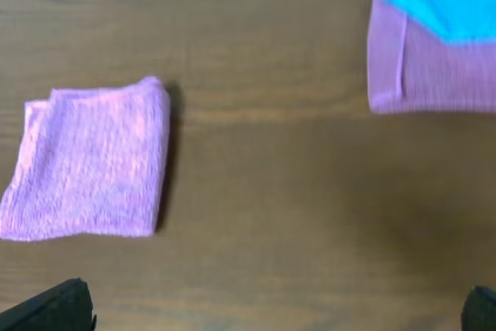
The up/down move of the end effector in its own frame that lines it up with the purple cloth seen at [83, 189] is 8.5cm down.
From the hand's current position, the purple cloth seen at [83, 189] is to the left.
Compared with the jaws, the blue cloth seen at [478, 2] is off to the right.
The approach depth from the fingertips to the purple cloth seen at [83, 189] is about 23.6cm.
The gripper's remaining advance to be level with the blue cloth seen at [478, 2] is 33.3cm.
